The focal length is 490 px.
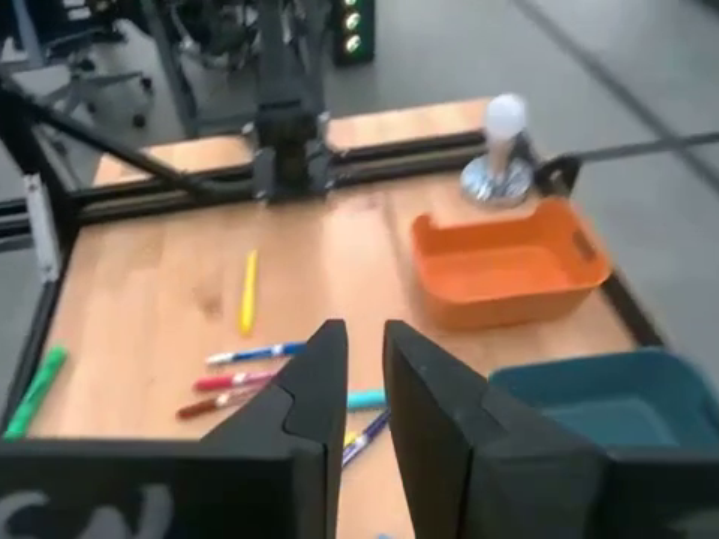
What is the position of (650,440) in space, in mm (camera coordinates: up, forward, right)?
(-171, 507, 288)

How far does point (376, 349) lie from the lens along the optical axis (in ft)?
1.92

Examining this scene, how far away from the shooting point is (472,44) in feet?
9.87

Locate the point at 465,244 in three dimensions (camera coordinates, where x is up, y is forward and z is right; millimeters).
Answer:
(33, 664, 139)

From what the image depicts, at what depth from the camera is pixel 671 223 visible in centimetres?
195.9

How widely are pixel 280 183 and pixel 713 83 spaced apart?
280.8 centimetres

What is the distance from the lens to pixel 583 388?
1.700ft

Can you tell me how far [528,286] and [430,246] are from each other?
0.434ft

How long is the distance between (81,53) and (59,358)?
2.07 metres

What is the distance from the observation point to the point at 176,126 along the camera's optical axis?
2.37m

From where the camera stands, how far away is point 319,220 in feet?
2.40

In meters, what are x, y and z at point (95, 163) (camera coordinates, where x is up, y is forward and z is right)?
(0.196, 0.856, -0.490)

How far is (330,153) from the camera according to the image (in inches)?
31.39

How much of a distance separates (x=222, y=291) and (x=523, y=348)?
0.39 meters

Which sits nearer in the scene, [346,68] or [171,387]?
[171,387]

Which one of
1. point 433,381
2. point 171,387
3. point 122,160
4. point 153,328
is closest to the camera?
point 433,381

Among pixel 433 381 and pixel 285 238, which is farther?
pixel 285 238

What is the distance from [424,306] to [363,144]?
1.177 feet

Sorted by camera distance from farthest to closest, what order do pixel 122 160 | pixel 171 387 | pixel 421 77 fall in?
pixel 421 77 → pixel 122 160 → pixel 171 387

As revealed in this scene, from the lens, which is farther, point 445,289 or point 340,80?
point 340,80

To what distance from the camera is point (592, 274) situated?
1.921 feet

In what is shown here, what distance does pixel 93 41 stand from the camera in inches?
80.73

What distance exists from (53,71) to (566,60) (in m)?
2.94
